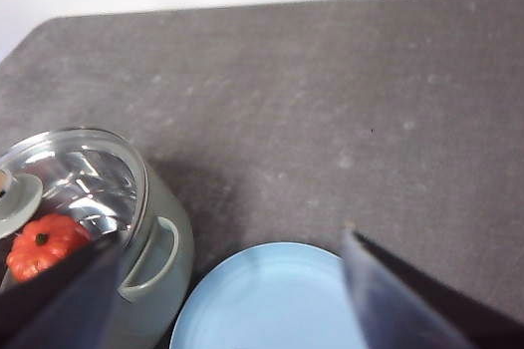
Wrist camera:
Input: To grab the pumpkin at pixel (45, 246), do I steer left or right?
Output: left
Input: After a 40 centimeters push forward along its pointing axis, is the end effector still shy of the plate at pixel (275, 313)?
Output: No.
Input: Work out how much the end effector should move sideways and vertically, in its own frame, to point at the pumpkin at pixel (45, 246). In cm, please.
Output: left: 18.0, down: 16.9
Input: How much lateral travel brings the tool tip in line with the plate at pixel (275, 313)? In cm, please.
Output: right: 4.1
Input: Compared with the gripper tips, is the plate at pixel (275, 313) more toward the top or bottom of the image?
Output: Bottom.
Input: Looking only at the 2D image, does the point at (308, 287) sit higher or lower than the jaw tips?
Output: Lower.
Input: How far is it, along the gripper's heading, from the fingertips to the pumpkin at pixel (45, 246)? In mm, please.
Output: 256
